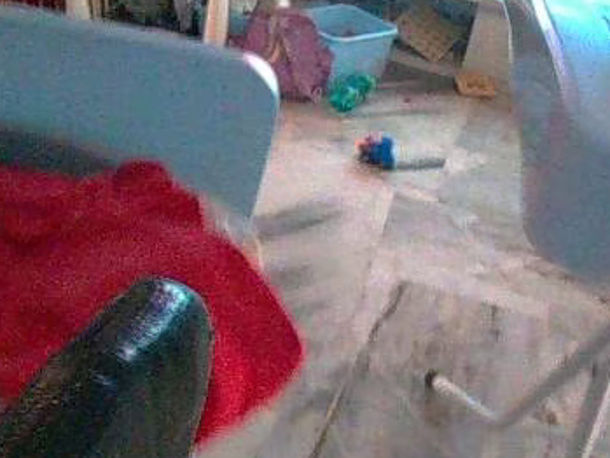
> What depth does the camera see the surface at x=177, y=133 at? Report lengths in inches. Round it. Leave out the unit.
18
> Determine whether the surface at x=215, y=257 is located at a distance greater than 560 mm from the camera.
no
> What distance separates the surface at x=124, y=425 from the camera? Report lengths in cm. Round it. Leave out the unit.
7
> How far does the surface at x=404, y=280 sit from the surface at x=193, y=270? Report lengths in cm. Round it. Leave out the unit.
104
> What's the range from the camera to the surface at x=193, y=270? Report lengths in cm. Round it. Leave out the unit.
30
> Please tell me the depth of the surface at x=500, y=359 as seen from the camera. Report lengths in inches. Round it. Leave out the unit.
46
